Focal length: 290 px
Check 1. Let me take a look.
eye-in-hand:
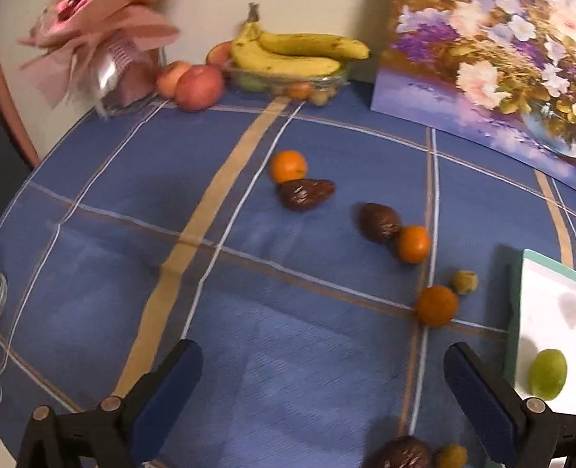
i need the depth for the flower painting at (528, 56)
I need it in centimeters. 24.3
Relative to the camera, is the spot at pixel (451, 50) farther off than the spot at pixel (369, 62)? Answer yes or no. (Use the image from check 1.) No
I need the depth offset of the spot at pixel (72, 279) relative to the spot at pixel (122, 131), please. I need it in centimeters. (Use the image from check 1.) -14.7
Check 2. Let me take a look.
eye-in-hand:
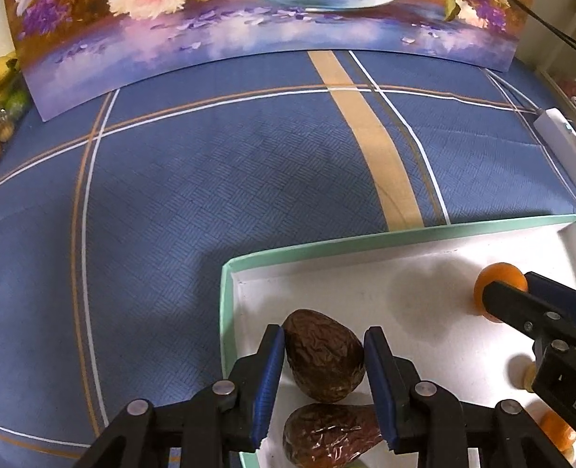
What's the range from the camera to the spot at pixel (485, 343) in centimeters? 13.9
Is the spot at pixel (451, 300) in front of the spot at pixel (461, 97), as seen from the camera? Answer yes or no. Yes
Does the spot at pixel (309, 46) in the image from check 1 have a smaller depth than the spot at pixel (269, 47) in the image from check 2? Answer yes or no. No
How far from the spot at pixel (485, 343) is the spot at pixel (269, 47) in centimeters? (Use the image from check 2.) 30.3
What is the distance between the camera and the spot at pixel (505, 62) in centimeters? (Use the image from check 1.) 26.9
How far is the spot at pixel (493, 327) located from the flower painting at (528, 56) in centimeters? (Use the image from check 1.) 37.4
